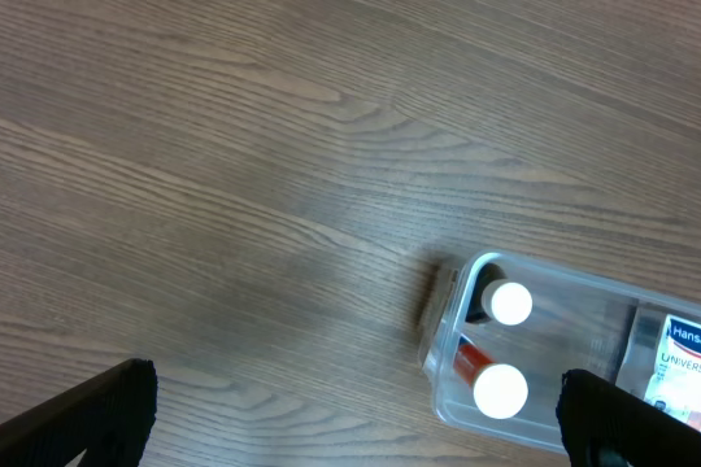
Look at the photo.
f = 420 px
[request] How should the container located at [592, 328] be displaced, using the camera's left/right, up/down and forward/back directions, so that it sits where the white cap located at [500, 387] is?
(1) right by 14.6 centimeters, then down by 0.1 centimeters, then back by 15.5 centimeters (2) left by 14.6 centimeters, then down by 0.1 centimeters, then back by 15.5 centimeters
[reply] (2)
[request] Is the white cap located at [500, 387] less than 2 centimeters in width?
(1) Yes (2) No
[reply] (2)
